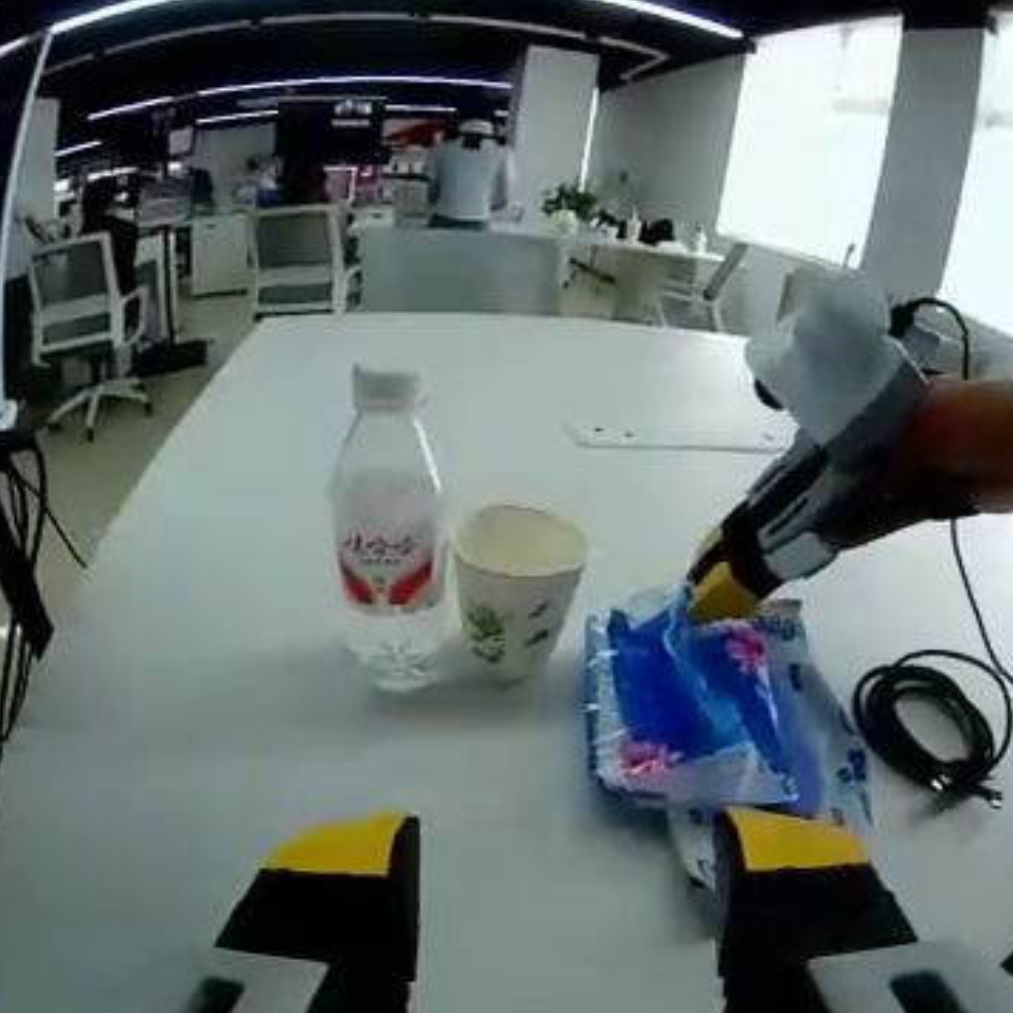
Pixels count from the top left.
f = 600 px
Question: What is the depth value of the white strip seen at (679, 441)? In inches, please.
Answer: 26.2 in

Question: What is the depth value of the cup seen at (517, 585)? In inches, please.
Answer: 11.5 in

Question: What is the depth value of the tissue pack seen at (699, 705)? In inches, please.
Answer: 11.6 in

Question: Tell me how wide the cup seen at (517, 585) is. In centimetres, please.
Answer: 6.0 cm

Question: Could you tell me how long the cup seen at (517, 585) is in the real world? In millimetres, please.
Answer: 98 mm

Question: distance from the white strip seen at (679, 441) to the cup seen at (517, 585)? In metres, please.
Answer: 0.428 m

